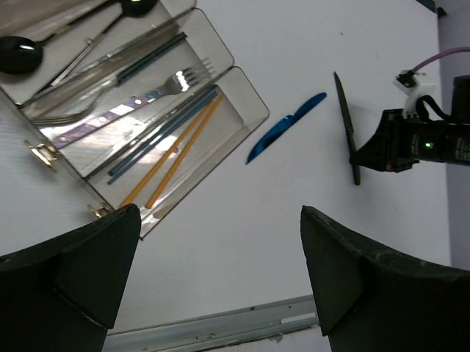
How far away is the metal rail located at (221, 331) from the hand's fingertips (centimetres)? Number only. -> 31
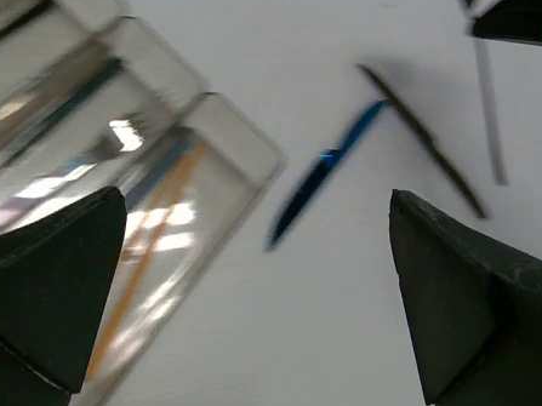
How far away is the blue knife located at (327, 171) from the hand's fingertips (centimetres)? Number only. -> 30
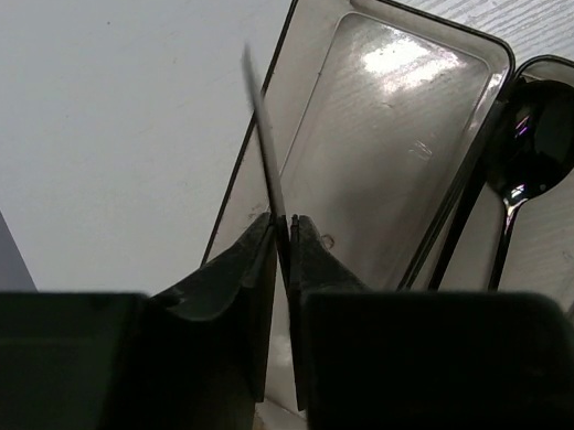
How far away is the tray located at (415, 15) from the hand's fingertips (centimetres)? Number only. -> 12
